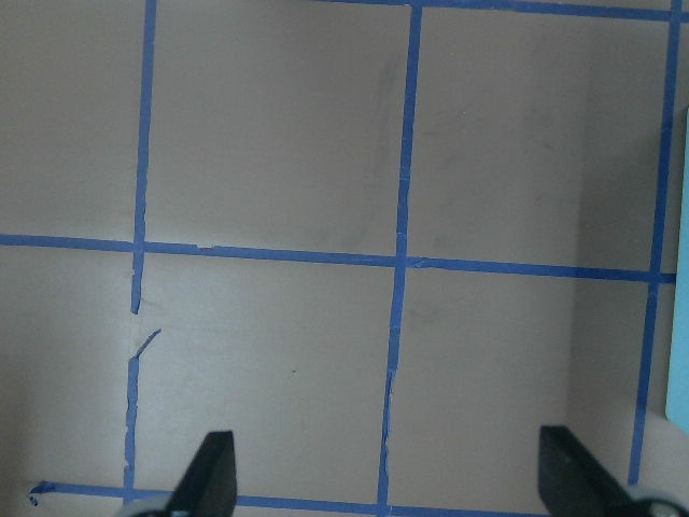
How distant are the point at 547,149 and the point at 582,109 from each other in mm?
48

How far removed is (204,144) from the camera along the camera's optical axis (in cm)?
46.5

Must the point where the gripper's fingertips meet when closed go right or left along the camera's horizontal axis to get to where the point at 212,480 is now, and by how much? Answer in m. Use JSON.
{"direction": "left", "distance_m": 0.044}

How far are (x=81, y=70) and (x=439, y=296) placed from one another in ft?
1.29

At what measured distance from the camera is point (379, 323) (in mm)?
473

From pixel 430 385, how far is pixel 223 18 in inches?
15.38

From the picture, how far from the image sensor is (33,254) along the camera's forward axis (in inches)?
18.63

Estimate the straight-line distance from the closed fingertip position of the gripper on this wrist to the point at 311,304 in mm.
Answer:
316

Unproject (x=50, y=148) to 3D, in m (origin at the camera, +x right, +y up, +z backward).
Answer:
(-0.278, 0.103, -0.467)

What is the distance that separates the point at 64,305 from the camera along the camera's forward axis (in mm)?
476

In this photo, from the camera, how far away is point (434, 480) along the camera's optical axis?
481mm

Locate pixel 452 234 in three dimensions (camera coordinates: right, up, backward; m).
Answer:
(0.099, 0.023, -0.467)

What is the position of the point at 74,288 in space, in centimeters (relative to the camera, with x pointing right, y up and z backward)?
(-25.8, -2.8, -47.5)

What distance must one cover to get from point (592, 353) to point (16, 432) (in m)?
0.56

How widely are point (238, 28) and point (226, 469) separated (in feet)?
1.39

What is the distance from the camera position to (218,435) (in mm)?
142

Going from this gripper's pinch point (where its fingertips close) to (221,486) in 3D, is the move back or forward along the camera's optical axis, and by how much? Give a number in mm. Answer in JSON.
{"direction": "back", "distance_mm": 30}

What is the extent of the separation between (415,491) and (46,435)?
360mm

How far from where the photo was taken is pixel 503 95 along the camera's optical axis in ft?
1.50

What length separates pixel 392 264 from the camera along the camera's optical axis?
469mm

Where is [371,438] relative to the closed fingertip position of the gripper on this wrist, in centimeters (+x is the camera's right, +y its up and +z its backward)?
(1.2, -11.5, -31.9)

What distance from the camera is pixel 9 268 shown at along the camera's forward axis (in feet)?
1.56
